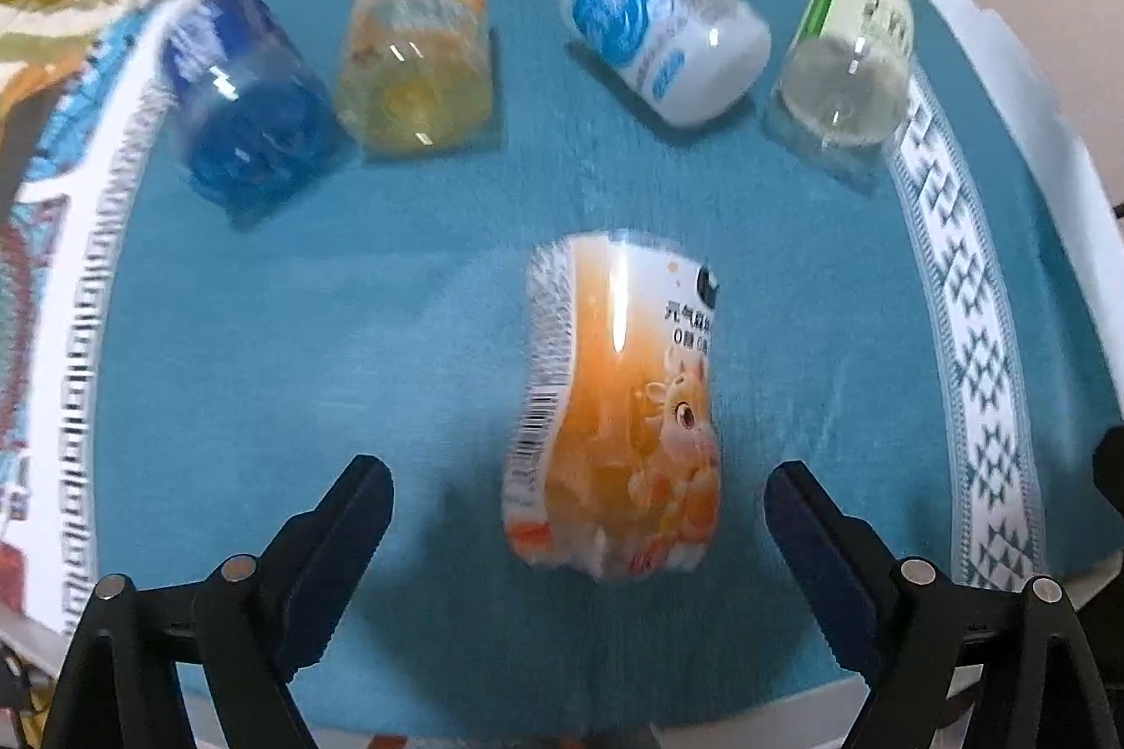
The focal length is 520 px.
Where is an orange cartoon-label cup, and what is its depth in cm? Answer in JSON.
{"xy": [614, 414], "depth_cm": 11.9}
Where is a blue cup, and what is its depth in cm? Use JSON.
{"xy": [250, 114], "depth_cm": 14.7}
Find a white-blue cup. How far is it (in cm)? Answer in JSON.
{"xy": [663, 37], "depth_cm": 16.8}
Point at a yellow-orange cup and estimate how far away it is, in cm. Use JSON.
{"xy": [417, 62], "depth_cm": 15.4}
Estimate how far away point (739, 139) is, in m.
0.218
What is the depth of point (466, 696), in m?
0.141
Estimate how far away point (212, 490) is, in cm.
15.2
